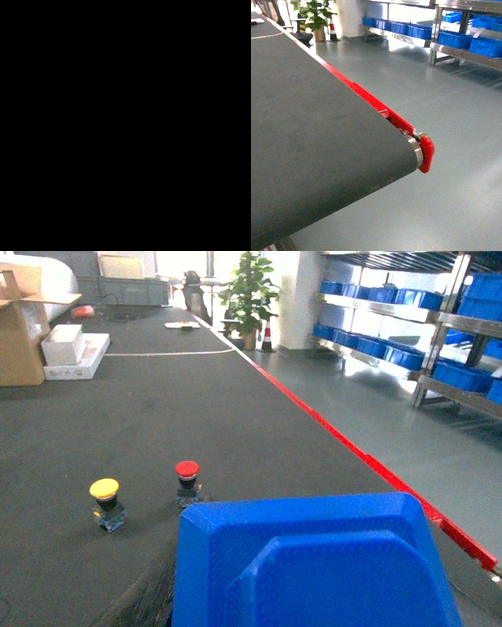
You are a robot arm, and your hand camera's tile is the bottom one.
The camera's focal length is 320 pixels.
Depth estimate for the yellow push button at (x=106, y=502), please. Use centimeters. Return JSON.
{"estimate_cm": 47.0}
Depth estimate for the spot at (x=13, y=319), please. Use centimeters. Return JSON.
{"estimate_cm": 90.9}
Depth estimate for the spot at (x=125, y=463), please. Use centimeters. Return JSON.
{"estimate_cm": 67.1}
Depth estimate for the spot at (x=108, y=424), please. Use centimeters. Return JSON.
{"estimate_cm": 81.9}
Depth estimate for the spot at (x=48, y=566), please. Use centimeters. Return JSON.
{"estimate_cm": 43.6}
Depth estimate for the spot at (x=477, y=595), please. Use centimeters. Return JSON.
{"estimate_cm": 45.2}
